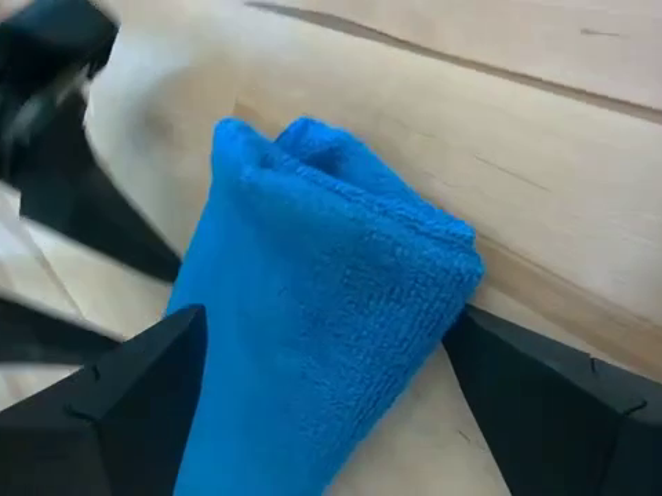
Check: the spot at pixel (550, 418) nearer than 30 mm to camera? (yes/no)

No

what is distance of the spot at pixel (451, 375) to the camera
In mm, please.

111 mm

How far is the spot at pixel (447, 382) from where the picture was taken, in mm?

111 mm

which of the spot at pixel (381, 391) and the spot at pixel (327, 46) does the camera see from farther away

The spot at pixel (327, 46)

Give the depth of the spot at pixel (346, 354) relative to the camera. In mm, please.

110 mm

How far apart are the spot at pixel (327, 46) and the spot at pixel (346, 354) in real space, point to point, in mm?

88 mm

From this vantage point, how far off is the spot at pixel (104, 367), in mm?

68 mm

What is the Euclidean distance between the spot at pixel (381, 391) and the spot at pixel (104, 367), in mm?

64 mm

